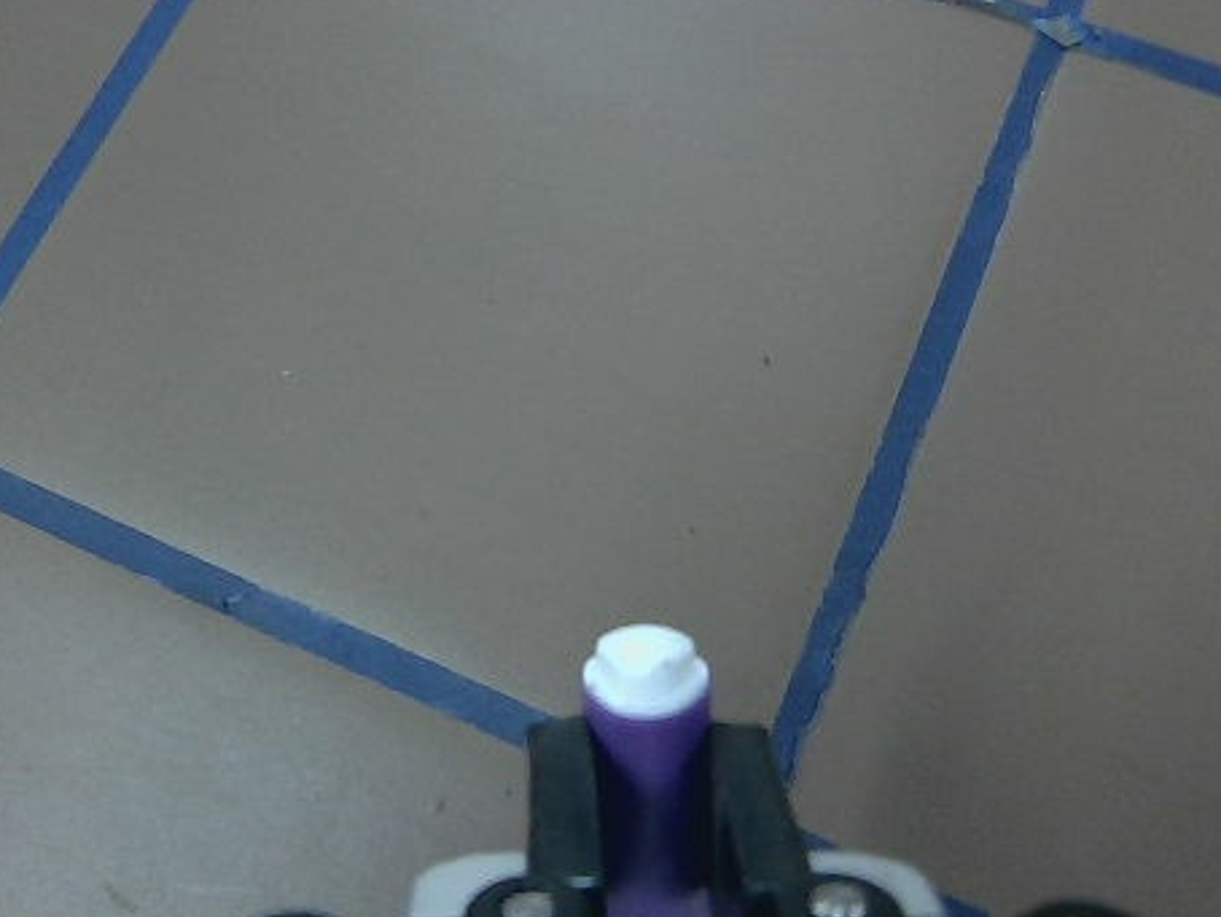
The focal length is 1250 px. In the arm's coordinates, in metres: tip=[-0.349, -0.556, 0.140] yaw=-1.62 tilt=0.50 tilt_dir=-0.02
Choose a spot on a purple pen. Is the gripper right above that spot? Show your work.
Purple pen: at (646, 679)
Going straight down, the gripper lands at: (624, 831)
Error right in the image ≈ -0.001 m
Error up in the image ≈ 0.013 m
Image right, in the arm's axes = (cos(yaw), sin(yaw)) = (cos(-1.62), sin(-1.62)) = (-0.049, -0.999)
Image up, in the arm's axes = (-sin(yaw), cos(yaw)) = (0.999, -0.049)
Move = error right × image right + error up × image up = -0.001 × (-0.049, -0.999) + 0.013 × (0.999, -0.049) = (0.013, 0.000) m
Goal = tip + move = (-0.349, -0.556) + (0.013, 0.000) = (-0.336, -0.556) m
Length of the move = √(0.013² + 0.000²) = 0.013 m
Lined up (within 0.02 m)? 0.013 < 0.02, so yes
